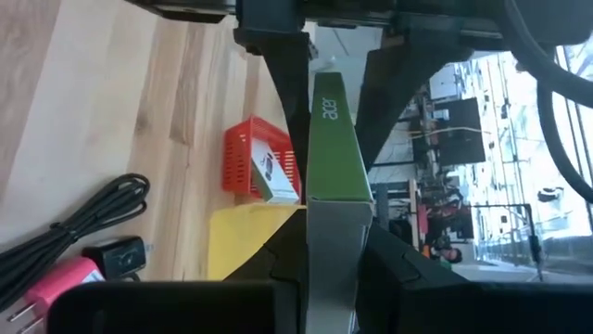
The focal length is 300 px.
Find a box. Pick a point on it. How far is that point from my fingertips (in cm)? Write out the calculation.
Where the fingertips would meet: pixel (327, 219), depth ≈ 10.9 cm
Box: pixel (338, 190), depth ≈ 7.4 cm
Ahead = object depth - fingertip depth = 7.4 - 10.9 = -3.5 cm
Right of the fingertips ≈ 0.0 cm
Down from the fingertips ≈ -1.3 cm
Distance = sqrt(ahead^2 + right^2 + down^2) = sqrt((-3.5)^2 + 0.0^2 + (-1.3)^2) = 3.7 cm
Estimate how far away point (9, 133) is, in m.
0.223
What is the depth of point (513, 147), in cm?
320.0
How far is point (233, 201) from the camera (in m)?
0.449
